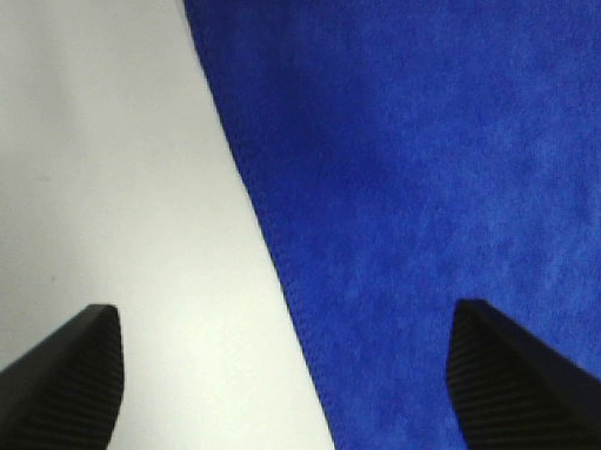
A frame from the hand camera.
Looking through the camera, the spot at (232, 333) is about 20.6 centimetres away.
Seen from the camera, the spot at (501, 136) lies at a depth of 23.0 centimetres.
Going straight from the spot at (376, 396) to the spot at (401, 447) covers 2.7 centimetres.
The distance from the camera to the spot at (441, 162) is 22.2 centimetres.
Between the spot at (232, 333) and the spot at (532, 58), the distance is 15.5 centimetres.
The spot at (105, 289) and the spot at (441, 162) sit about 13.0 centimetres from each other.
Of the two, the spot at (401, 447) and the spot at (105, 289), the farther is the spot at (401, 447).
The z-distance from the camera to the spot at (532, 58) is 22.7 centimetres.
